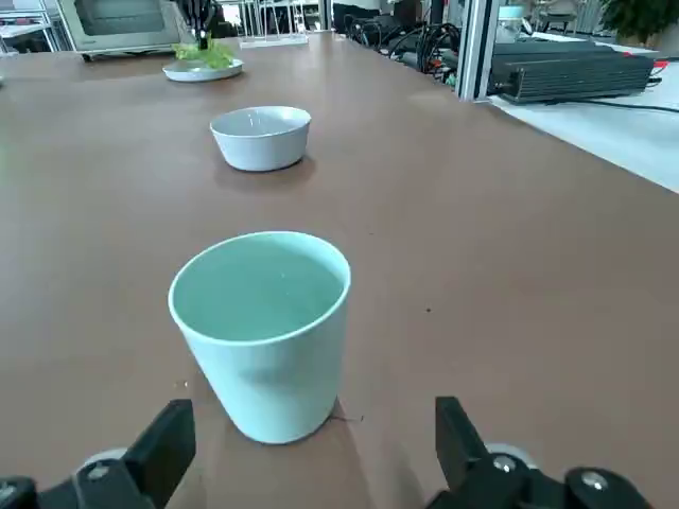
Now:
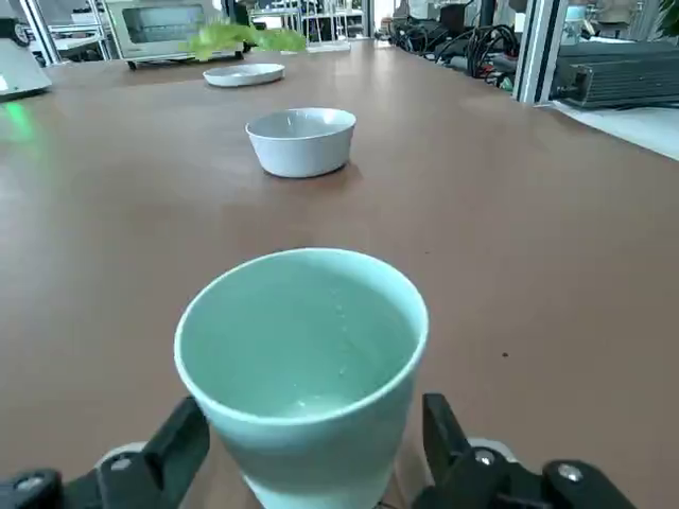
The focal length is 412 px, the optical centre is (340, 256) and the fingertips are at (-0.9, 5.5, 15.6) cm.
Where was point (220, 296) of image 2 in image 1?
[200, 271]
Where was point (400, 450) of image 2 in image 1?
[340, 380]
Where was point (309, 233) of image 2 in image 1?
[270, 220]
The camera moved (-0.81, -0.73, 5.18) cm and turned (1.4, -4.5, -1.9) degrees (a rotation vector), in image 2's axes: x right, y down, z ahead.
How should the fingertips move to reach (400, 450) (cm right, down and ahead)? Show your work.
Same point in image 1: (340, 380)
Lens distortion: small
With the camera's turn undone = (340, 380) rotated by (-1.4, 4.5, 1.9) degrees = (368, 392)
Disparity in y = 392 - 450 = -58 px
Pixels from centre = 392 - 256 = 136 px
Depth = (focal length * move down - pixels from centre * move ahead) / disparity = (412 * (-0.73) - 136 * 5.18) / (-58) = (-300.76 - 704.48) / (-58) = -1005.24 / (-58) = 17.3 cm
Right of the camera = (x - centre x) * depth / focal length = (400 - 340) * 17.3 / 412 = 2.5 cm
Down from the camera = (y - centre y) * depth / focal length = (450 - 256) * 17.3 / 412 = 8.1 cm
Offset = (right, down, depth) - fingertips = (2.5, 8.1, 17.3) - (-0.9, 5.5, 15.6) = (3.4, 2.6, 1.7) cm
Between the fingers? no
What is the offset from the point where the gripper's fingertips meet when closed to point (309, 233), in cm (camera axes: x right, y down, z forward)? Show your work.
Same point in image 1: (270, 220)
Lens distortion: small
With the camera's turn undone = (270, 220) rotated by (-1.4, 4.5, 1.9) degrees = (304, 229)
Disparity in x = 304 - 309 = -5 px, too small to triangulate
Depth: about 33.3 cm
Right of the camera = (x - centre x) * depth / focal length = (309 - 340) * 33.3 / 412 = -2.5 cm
Down from the camera = (y - centre y) * depth / focal length = (233 - 256) * 33.3 / 412 = -1.9 cm
Offset = (right, down, depth) - fingertips = (-2.5, -1.9, 33.3) - (-0.9, 5.5, 15.6) = (-1.6, -7.4, 17.7) cm
Between the fingers? no
